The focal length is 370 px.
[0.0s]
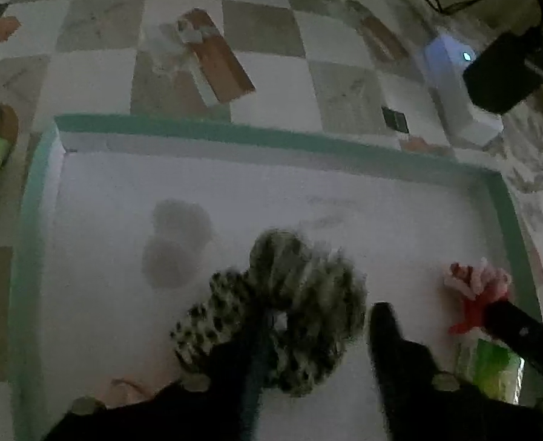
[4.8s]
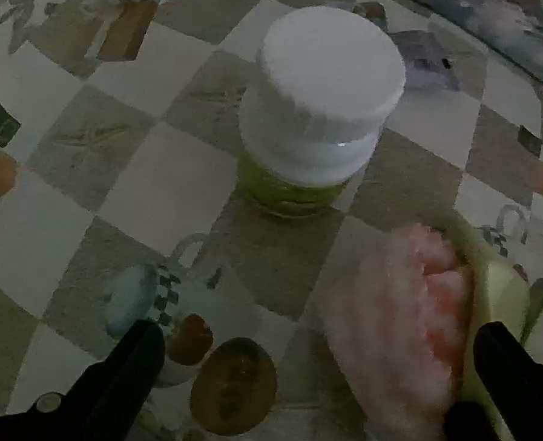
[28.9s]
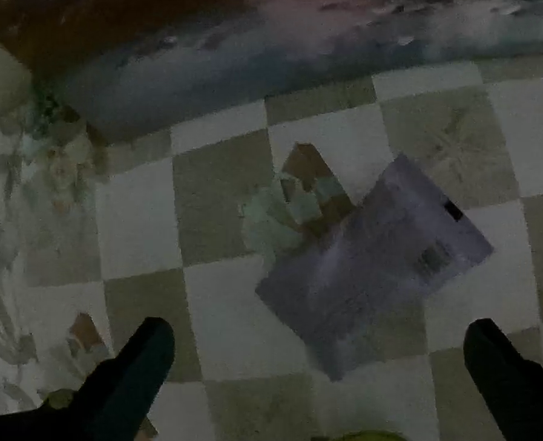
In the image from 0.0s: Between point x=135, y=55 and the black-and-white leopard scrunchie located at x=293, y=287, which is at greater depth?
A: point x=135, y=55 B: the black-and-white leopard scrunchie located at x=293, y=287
A
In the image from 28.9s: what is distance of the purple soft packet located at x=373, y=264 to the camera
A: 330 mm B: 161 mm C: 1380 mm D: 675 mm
B
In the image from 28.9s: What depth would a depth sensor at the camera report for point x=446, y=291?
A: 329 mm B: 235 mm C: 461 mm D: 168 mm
D
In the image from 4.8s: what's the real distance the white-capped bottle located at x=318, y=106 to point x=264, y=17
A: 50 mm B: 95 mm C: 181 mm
C
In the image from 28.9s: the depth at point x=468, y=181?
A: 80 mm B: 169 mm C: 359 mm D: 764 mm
B
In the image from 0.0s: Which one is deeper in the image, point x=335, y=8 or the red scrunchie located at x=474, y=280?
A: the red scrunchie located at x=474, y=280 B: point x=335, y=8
B
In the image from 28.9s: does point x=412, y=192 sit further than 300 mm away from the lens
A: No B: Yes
A
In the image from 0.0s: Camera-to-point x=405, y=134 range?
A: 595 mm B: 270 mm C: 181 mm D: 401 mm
B
